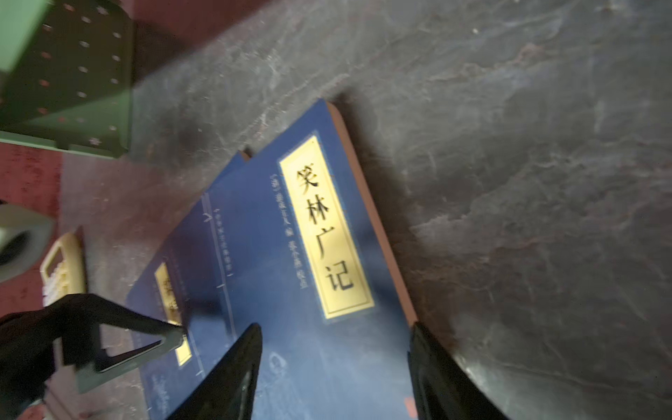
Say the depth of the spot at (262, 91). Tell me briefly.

It's 0.192 m away.

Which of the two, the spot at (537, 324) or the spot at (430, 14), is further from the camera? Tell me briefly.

Farther: the spot at (430, 14)

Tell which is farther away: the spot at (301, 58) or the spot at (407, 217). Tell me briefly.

The spot at (301, 58) is more distant.

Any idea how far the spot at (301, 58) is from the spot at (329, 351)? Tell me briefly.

approx 0.180 m

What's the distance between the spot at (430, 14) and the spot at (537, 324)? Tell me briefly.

About 0.151 m, straight-line.

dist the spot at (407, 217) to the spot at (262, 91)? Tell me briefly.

Roughly 0.149 m in a straight line.

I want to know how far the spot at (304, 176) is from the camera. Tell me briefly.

That's 0.139 m.

